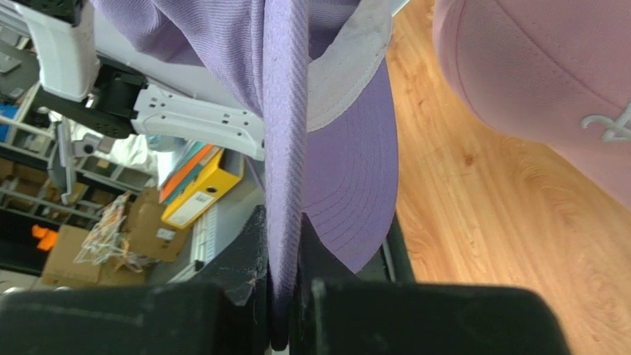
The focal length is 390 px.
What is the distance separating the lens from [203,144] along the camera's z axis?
0.948 meters

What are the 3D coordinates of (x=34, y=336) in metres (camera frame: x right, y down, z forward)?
(-0.023, 0.013, 0.030)

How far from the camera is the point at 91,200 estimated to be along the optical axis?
4112 mm

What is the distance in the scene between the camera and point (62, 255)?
3.058m

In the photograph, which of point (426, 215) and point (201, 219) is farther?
point (201, 219)

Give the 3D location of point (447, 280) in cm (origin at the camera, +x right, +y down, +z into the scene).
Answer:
(14.6, 11.5, 44.6)

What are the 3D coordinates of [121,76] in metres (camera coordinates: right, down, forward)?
(-0.273, -0.142, 0.522)

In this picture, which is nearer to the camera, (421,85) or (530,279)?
(530,279)

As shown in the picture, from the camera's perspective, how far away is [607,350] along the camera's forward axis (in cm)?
32.4

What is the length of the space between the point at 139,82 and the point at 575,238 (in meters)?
0.543

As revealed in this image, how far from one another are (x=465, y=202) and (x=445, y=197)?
28 mm

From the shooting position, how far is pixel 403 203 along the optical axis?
532 millimetres

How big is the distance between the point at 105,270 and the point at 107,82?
314.9cm

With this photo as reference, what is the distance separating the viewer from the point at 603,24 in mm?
170

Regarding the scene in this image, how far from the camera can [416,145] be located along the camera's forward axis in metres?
0.551

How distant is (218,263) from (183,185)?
0.985 meters

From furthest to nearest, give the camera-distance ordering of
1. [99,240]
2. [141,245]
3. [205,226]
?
1. [99,240]
2. [141,245]
3. [205,226]

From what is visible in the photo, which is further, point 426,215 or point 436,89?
point 436,89

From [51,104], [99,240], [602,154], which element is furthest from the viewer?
[99,240]

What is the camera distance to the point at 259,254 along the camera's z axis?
94 mm

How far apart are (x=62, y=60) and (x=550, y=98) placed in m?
0.459

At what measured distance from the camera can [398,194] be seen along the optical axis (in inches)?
21.36

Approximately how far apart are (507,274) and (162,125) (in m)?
0.451
